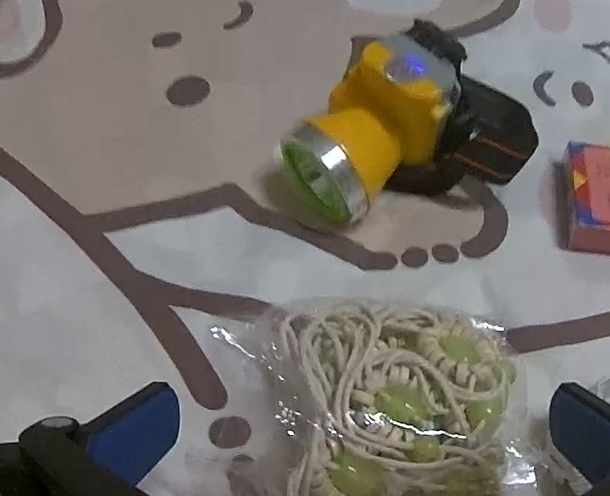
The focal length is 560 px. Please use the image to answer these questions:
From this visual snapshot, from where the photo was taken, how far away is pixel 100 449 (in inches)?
3.93

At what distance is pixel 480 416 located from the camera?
0.576 feet

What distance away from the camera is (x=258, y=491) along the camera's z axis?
18.5cm

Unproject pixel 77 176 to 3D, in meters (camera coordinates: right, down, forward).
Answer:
(-0.112, -0.035, 0.259)

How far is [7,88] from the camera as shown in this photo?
288 mm

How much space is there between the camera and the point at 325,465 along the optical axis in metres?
0.166

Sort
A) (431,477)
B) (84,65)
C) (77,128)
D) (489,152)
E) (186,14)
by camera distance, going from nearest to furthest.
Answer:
(431,477), (489,152), (77,128), (84,65), (186,14)

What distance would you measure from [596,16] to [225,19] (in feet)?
0.860

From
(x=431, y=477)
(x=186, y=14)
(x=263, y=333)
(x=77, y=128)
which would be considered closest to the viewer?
(x=431, y=477)

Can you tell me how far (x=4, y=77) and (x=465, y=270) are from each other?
0.279 meters

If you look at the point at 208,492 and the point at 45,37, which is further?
the point at 45,37

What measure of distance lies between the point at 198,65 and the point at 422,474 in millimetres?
255

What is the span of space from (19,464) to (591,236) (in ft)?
0.797

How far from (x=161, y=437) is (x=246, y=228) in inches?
5.57

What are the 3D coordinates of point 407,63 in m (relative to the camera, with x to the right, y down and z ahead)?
(0.043, -0.080, 0.233)

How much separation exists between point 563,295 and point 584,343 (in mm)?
25

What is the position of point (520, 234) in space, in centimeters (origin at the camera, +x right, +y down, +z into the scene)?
(10.2, -0.7, 25.5)

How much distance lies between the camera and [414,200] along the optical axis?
271 millimetres

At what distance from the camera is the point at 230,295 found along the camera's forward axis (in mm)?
230

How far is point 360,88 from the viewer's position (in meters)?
0.245

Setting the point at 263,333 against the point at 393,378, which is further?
the point at 263,333

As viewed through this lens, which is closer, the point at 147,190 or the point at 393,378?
the point at 393,378

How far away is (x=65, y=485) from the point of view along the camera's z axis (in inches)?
2.99
